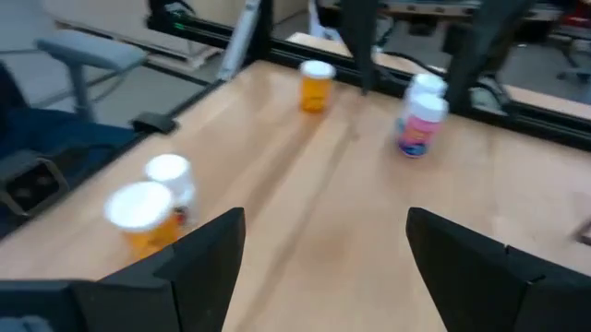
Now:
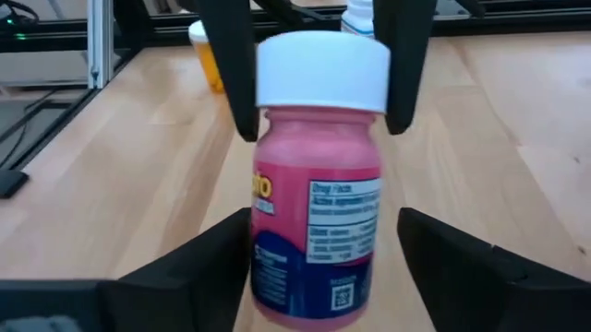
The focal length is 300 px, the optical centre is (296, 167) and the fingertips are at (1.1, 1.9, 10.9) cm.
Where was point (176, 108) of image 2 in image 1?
[272, 112]
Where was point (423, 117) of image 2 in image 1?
[441, 174]
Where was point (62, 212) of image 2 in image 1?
[195, 154]
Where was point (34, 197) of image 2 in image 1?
[179, 140]
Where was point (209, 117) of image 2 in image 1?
[294, 125]
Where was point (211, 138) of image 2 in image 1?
[292, 140]
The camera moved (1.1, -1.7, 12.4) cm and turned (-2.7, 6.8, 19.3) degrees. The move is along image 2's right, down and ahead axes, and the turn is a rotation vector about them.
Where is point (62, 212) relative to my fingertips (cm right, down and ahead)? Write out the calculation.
Match in image 1: (195, 154)
Lens distortion: small
Without the rotation = (195, 154) rotated by (2.7, -6.8, -19.3) degrees = (153, 181)
Disparity in x = 153 − 62 = 91 px
Pixels from centre = 153 − 296 = -143 px
Depth = (focal length × move right − pixels from centre × move ahead) ÷ disparity = (300 × 1.1 − (-143) × 12.4) ÷ 91 = (330 − (-1773.2)) ÷ 91 = 2103.2 ÷ 91 = 23.1 cm
Right of the camera ≈ -18.3 cm
Down from the camera ≈ 3.5 cm
From the fingertips = (right, down, depth) − fingertips = (-18.3, 3.5, 23.1) − (1.1, 1.9, 10.9) = (-19.4, 1.6, 12.2) cm
Would closing now pinch that exact spot? no
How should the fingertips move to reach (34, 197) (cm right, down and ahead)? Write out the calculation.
Match in image 1: (179, 140)
Lens distortion: small
Without the rotation = (179, 140) rotated by (2.7, -6.8, -19.3) degrees = (131, 173)
Disparity in x = 131 − 34 = 97 px
Pixels from centre = 131 − 296 = -165 px
Depth = (focal length × move right − pixels from centre × move ahead) ÷ disparity = (300 × 1.1 − (-165) × 12.4) ÷ 97 = (330 − (-2046)) ÷ 97 = 2376 ÷ 97 = 24.5 cm
Right of the camera ≈ -21.8 cm
Down from the camera ≈ 2.5 cm
From the fingertips = (right, down, depth) − fingertips = (-21.8, 2.5, 24.5) − (1.1, 1.9, 10.9) = (-22.9, 0.6, 13.6) cm
Would closing now pinch that exact spot? no
